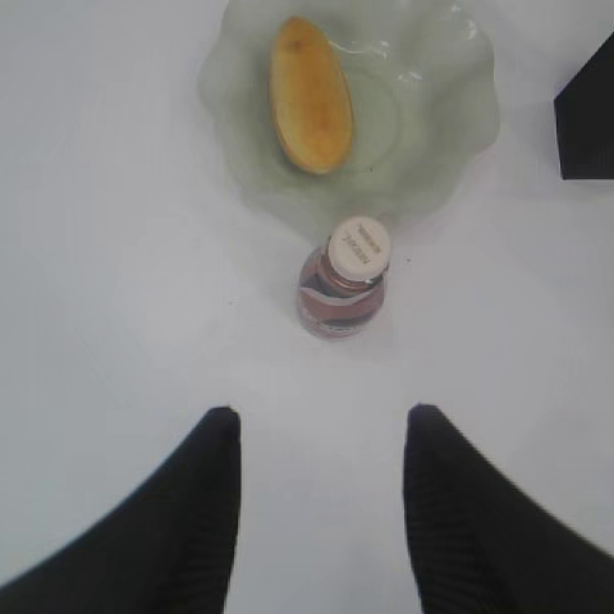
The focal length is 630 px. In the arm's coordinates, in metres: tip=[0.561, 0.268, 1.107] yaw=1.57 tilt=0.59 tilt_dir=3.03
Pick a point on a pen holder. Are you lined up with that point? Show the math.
Pen holder: pixel (610, 140)
Going straight down, the gripper lands at: (281, 434)
Error right in the picture ~ 0.226 m
Error up in the picture ~ 0.203 m
Picture right, in the arm's axes = (cos(yaw), sin(yaw)) = (cos(1.57), sin(1.57)) = (0.001, 1.000)
Picture up, in the arm's axes = (-sin(yaw), cos(yaw)) = (-1.000, 0.001)
Move = error right * picture right + error up * picture up = 0.226 * (0.001, 1.000) + 0.203 * (-1.000, 0.001) = (-0.203, 0.226) m
Target = tip + move = (0.561, 0.268) + (-0.203, 0.226) = (0.358, 0.494) m
Length of the move = sqrt((-0.203)**2 + 0.226**2) = 0.304 m
Lined up (within 0.02 m)? 0.304 >= 0.02, so no
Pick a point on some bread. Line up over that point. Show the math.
Bread: pixel (312, 114)
Going straight down, the gripper lands at: (281, 434)
Error right in the picture ~ 0.017 m
Error up in the picture ~ 0.219 m
Picture right, in the arm's axes = (cos(yaw), sin(yaw)) = (cos(1.57), sin(1.57)) = (0.001, 1.000)
Picture up, in the arm's axes = (-sin(yaw), cos(yaw)) = (-1.000, 0.001)
Move = error right * picture right + error up * picture up = 0.017 * (0.001, 1.000) + 0.219 * (-1.000, 0.001) = (-0.219, 0.017) m
Target = tip + move = (0.561, 0.268) + (-0.219, 0.017) = (0.342, 0.285) m
Length of the move = sqrt((-0.219)**2 + 0.017**2) = 0.220 m
Already lined up (within 0.02 m)? 0.220 >= 0.02, so no
